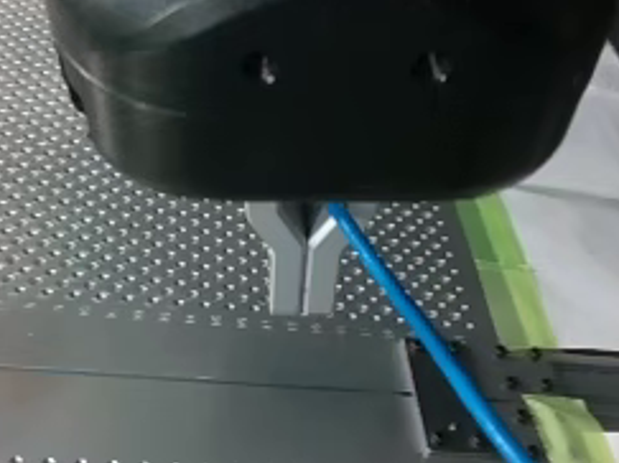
viewer distance to pixel (26, 26): 80.5 cm
viewer distance to pixel (490, 199): 77.2 cm
viewer distance to pixel (495, 349): 63.5 cm
viewer distance to pixel (110, 199): 65.3 cm
viewer distance to pixel (131, 352): 54.8 cm
viewer distance to pixel (105, 459): 48.7 cm
